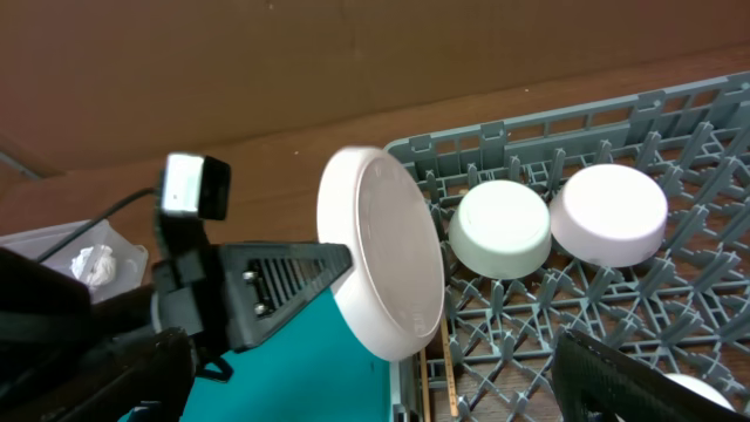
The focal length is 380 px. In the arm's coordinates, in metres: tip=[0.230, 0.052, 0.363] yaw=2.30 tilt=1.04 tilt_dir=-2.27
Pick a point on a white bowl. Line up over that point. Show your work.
White bowl: pixel (373, 216)
Spot straight below the gripper: below the image
Gap right in the image: about -0.034 m
Gap up in the image: about 0.132 m
Image right, in the arm's axes = (cos(yaw), sin(yaw)) = (cos(2.30), sin(2.30)) = (-0.666, 0.746)
Image up, in the arm's axes = (-sin(yaw), cos(yaw)) = (-0.746, -0.666)
Move = gap right * image right + gap up * image up = -0.034 * (-0.666, 0.746) + 0.132 * (-0.746, -0.666) = (-0.076, -0.113) m
Goal = tip + move = (0.230, 0.052) + (-0.076, -0.113) = (0.154, -0.061) m
Distance to move = sqrt((-0.076)^2 + (-0.113)^2) = 0.136 m
Lined up before moving (within 0.02 m)? 0.136 >= 0.02, so no
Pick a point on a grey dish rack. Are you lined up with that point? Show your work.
Grey dish rack: pixel (665, 306)
Spot straight below the gripper: below the image
Gap right in the image: about 0.231 m
Gap up in the image: about 0.114 m
Image right, in the arm's axes = (cos(yaw), sin(yaw)) = (cos(2.30), sin(2.30)) = (-0.666, 0.746)
Image up, in the arm's axes = (-sin(yaw), cos(yaw)) = (-0.746, -0.666)
Move = gap right * image right + gap up * image up = 0.231 * (-0.666, 0.746) + 0.114 * (-0.746, -0.666) = (-0.239, 0.096) m
Goal = tip + move = (0.230, 0.052) + (-0.239, 0.096) = (-0.009, 0.148) m
Distance to move = sqrt((-0.239)^2 + 0.096^2) = 0.258 m
Lined up (within 0.02 m)? 0.258 >= 0.02, so no
